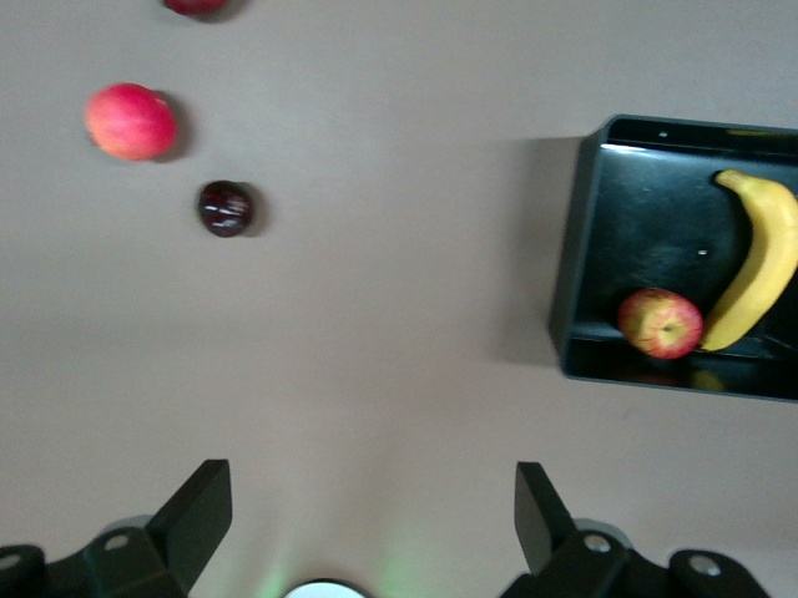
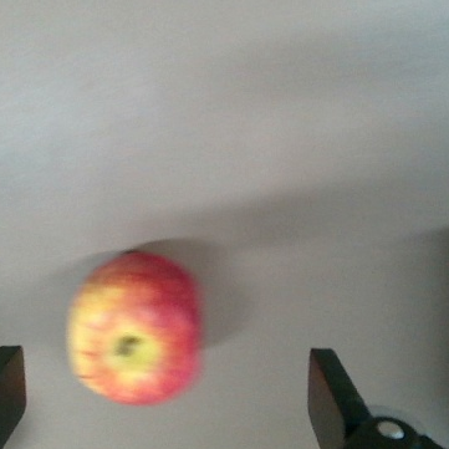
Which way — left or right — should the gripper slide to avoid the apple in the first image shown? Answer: Left.
